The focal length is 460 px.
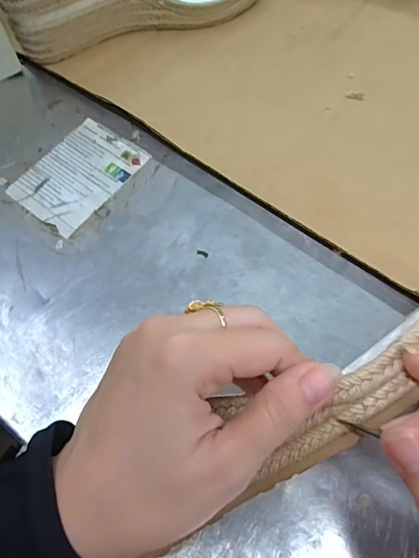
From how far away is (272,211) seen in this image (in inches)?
12.85

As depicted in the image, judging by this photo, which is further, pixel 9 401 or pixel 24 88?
pixel 24 88

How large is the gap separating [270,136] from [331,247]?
105mm

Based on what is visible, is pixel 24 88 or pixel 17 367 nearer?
pixel 17 367

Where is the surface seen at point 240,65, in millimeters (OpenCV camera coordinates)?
(27, -188, 404)

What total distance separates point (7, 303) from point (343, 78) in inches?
12.97

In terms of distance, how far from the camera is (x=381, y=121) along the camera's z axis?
0.374 metres

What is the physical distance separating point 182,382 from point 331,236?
18.5 centimetres

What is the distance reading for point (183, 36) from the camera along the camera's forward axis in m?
0.425

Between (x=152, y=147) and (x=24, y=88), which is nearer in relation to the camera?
(x=152, y=147)

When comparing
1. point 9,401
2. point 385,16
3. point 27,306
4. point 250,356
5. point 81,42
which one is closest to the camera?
point 250,356

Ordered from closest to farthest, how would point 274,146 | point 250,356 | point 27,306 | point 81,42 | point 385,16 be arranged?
point 250,356, point 27,306, point 274,146, point 81,42, point 385,16

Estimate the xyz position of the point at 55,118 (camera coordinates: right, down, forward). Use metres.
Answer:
(-0.129, -0.135, 0.383)

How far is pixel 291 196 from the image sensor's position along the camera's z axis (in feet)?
1.076

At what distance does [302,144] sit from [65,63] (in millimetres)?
217

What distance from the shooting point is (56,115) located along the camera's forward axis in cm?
38.4

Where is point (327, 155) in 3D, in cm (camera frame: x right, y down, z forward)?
(9.0, -9.4, 35.3)

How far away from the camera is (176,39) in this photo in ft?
1.391

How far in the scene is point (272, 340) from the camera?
184 mm

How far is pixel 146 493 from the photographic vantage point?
0.524 ft

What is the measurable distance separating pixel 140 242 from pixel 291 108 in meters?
0.171

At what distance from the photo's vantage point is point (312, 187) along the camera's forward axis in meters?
0.334

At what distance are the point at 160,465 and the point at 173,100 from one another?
298 millimetres
